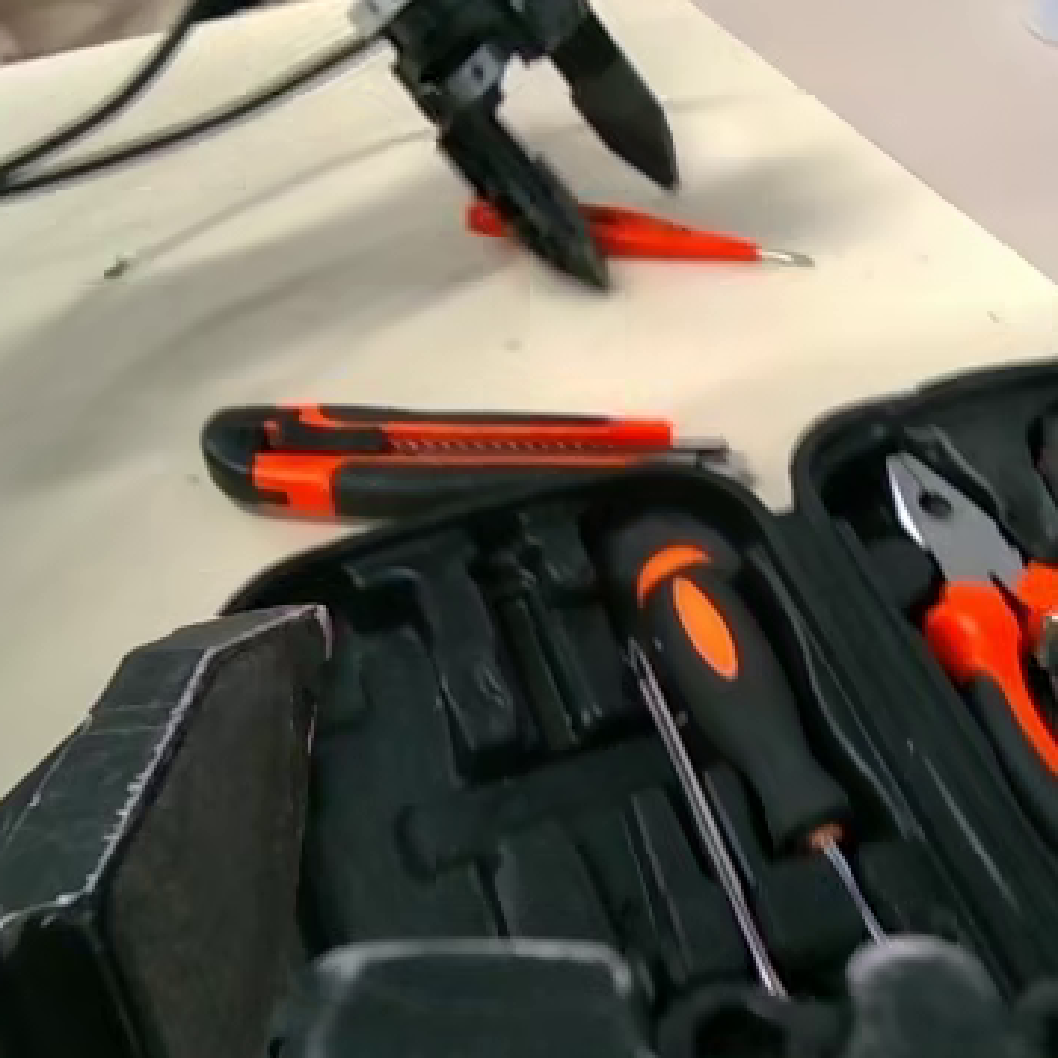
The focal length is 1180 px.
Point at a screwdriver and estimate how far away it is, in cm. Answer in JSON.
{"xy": [706, 644], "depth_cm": 25.8}
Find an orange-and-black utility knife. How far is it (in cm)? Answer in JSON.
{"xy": [318, 460], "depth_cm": 31.7}
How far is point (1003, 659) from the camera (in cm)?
25.1
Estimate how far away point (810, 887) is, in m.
0.224
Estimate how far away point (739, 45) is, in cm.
50.1
